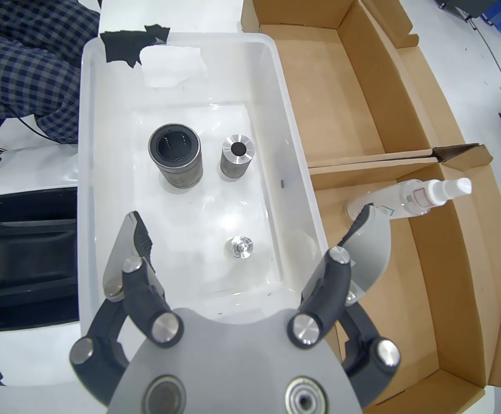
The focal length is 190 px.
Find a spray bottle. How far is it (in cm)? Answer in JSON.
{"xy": [410, 195], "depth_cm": 18.1}
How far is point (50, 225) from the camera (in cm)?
47.9
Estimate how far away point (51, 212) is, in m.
0.51
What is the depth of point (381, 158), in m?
0.23
